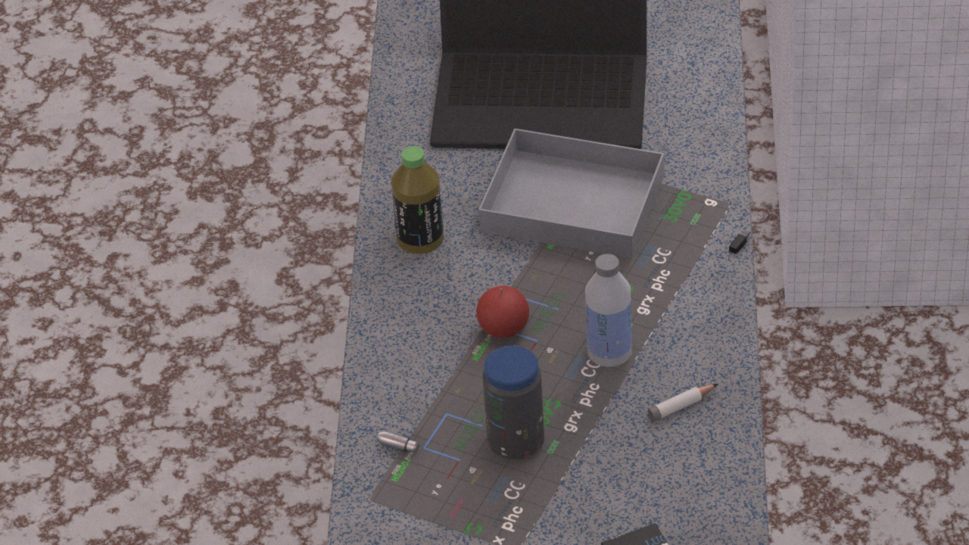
> Q: distance between the marker near (678, 402) and the plug near (397, 441)? Say it as you would aloud.
thirty-six centimetres
> Would you say the laptop near (540, 71) lies more than 200 centimetres from where the camera is?
yes
> Which one is more distant from the lens: the marker near (678, 402) or pixel (348, 256)?
pixel (348, 256)
> Is pixel (314, 532) further back in the scene than the plug near (397, 441)?
yes
> How much more depth does pixel (210, 385) have than pixel (517, 264)? Say it as you would aloud.
ninety-eight centimetres
